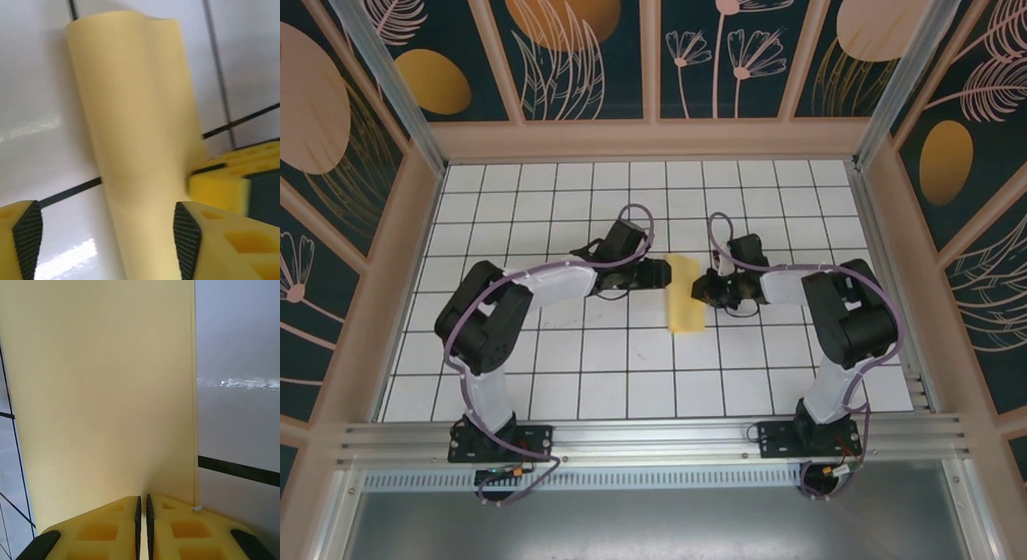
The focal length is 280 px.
Q1. Could you work out the full three-part move from my fingertips to the strip seen at <133, 105>?
A1. right by 0.5 inches / up by 0.6 inches / forward by 2.3 inches

